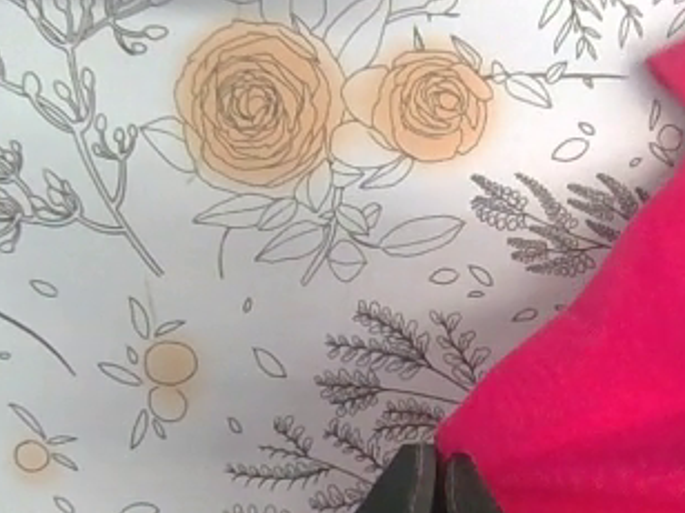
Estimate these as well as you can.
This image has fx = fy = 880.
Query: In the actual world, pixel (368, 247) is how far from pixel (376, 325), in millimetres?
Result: The distance is about 19 mm.
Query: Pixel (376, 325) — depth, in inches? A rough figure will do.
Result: It's roughly 8 in from the lens.
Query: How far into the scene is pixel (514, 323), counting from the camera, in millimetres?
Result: Its depth is about 206 mm.
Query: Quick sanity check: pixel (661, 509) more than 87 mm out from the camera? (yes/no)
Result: Yes
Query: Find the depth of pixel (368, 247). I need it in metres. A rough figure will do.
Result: That's 0.21 m.
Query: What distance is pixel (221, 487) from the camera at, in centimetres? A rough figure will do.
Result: Roughly 21 cm from the viewpoint.
